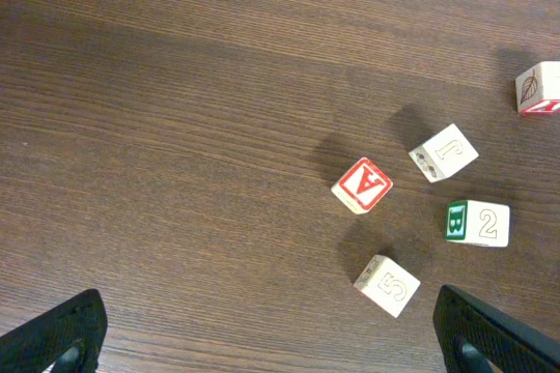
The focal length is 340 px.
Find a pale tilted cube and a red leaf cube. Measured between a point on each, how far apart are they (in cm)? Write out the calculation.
Pale tilted cube: pixel (442, 152), depth ≈ 24.6 cm
Red leaf cube: pixel (551, 87), depth ≈ 25.3 cm
Gap in the image plane ≈ 10.1 cm
Depth gap = 25.3 − 24.6 = 0.7 cm
Straight-line distance = √(gap in the image plane² + depth gap²) = √(10.1² + 0.7²) = 10.1 cm
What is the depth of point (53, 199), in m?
0.27
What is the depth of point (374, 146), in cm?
28.0
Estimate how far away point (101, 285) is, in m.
0.26
